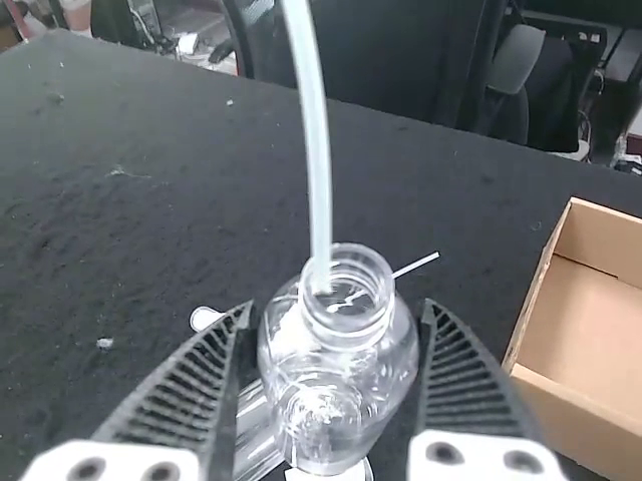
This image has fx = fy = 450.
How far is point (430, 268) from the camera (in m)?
0.331
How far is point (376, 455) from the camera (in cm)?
24.7
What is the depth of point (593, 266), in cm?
32.0
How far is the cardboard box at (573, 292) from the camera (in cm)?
27.6
